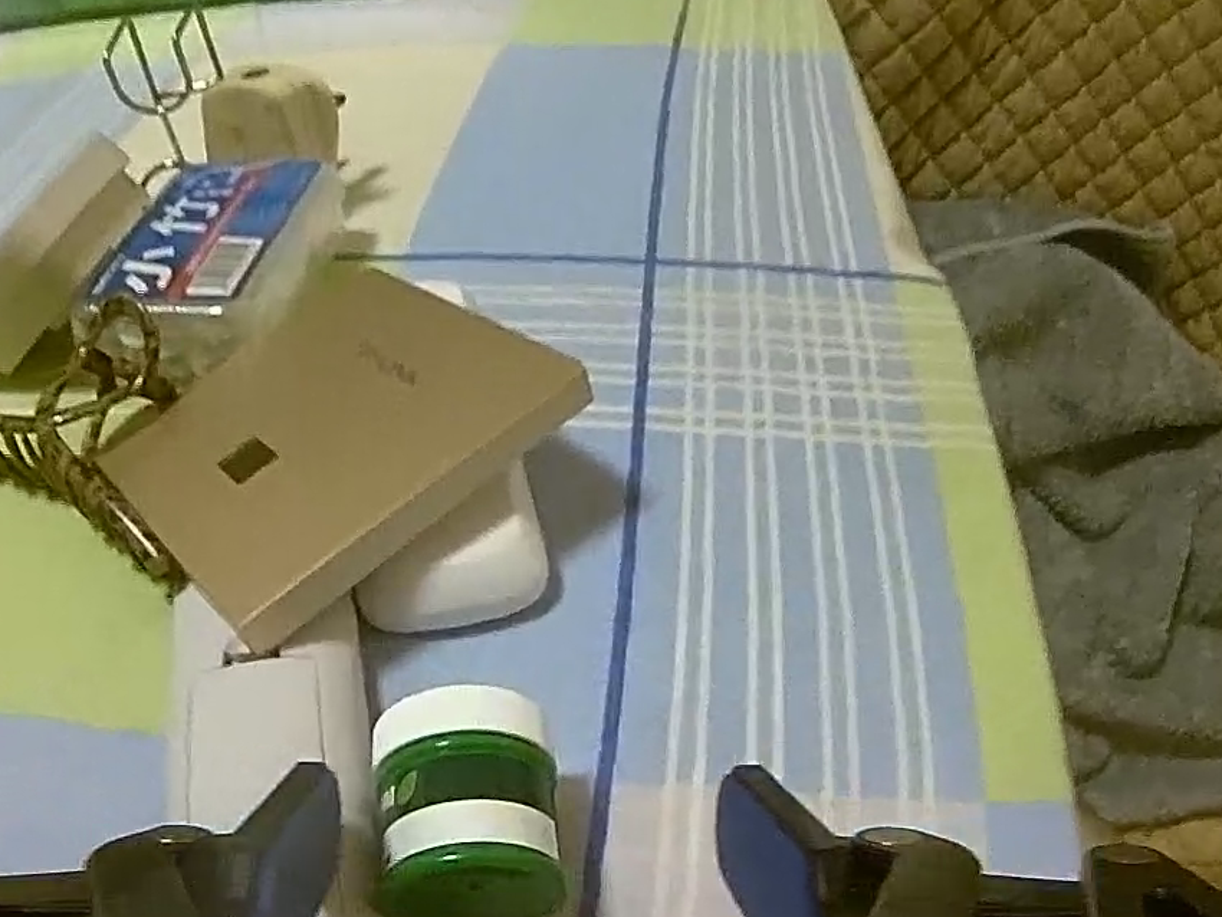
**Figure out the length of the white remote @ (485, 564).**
Approximately 4 centimetres

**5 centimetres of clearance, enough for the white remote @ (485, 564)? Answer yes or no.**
Yes

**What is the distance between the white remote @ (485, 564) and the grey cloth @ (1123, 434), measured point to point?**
Approximately 50 centimetres

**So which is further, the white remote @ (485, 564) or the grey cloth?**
The grey cloth

